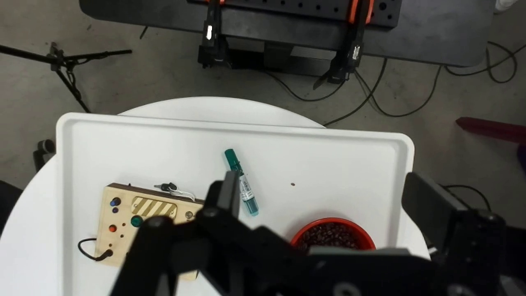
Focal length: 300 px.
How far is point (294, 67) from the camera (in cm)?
127.7
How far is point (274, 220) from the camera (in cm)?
59.2
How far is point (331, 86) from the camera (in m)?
1.36
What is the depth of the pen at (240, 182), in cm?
57.1
